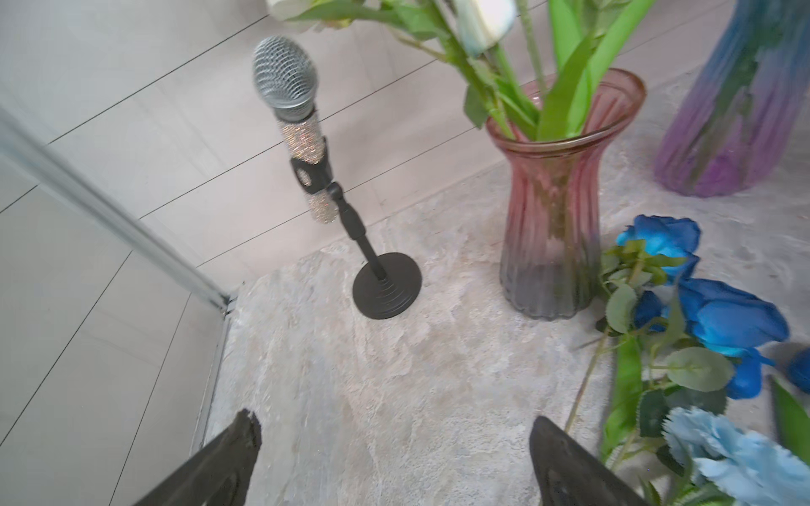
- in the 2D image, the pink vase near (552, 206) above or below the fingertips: Above
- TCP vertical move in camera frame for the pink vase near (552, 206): Up
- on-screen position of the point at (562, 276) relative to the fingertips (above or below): Above
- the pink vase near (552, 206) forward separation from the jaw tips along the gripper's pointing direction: 17.0 cm
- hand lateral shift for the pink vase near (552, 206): 13.2 cm to the right
